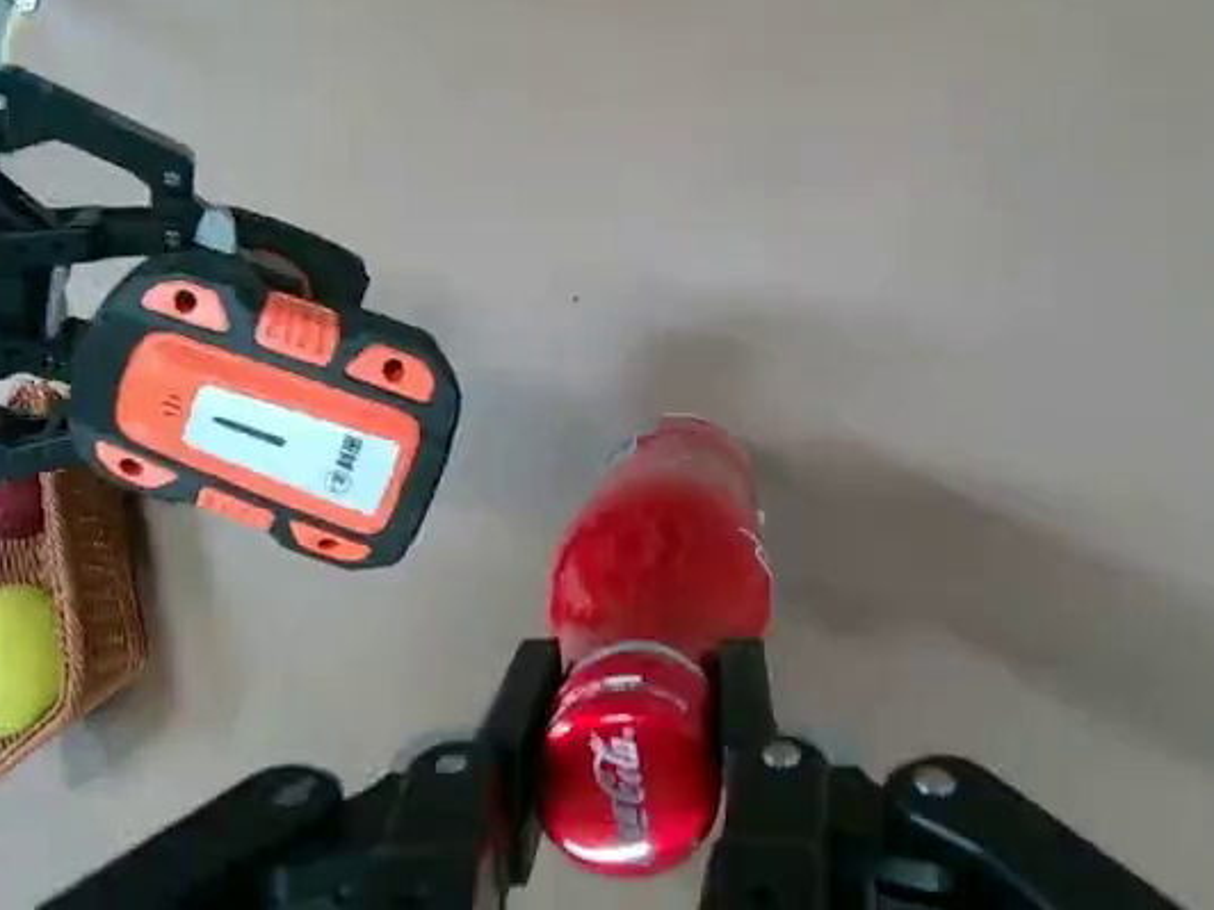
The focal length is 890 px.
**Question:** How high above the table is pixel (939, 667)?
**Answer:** 0 mm

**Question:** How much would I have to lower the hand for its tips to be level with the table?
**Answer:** 235 mm

